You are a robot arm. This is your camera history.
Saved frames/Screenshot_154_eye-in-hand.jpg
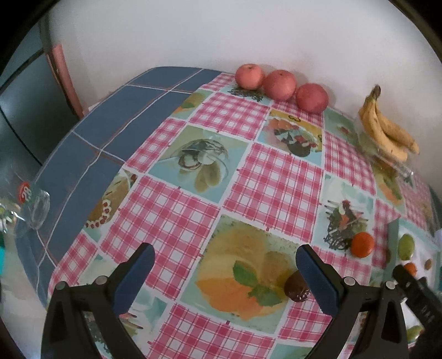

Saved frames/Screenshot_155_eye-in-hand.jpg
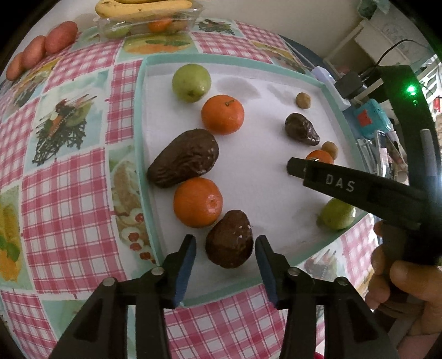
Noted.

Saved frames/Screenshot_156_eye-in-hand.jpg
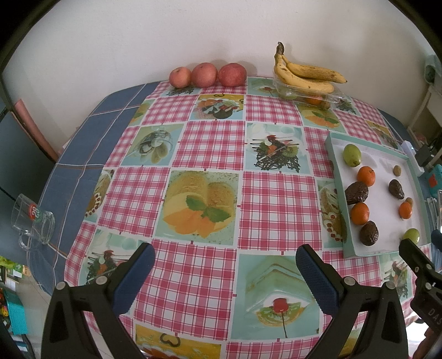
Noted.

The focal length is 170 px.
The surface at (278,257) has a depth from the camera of 203 millimeters.
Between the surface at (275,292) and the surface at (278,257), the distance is 47 millimeters.
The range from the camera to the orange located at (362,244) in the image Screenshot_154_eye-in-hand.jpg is 156 millimeters.
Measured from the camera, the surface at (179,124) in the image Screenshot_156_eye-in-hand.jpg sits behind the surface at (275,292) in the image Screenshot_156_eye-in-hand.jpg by 152 millimeters.
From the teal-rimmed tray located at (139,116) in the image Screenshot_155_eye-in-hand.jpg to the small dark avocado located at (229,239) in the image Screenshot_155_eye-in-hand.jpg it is 116 millimeters.
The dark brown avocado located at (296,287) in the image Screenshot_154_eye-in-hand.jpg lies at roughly 139 millimeters from the camera.
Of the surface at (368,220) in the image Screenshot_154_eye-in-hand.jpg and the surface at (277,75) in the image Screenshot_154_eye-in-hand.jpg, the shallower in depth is the surface at (368,220) in the image Screenshot_154_eye-in-hand.jpg.
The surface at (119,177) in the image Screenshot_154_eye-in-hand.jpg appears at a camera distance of 221 millimeters.
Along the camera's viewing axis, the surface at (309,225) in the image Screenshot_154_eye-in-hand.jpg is 198 millimeters out.
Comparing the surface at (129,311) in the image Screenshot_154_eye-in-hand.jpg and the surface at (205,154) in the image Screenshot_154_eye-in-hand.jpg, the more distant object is the surface at (205,154) in the image Screenshot_154_eye-in-hand.jpg.
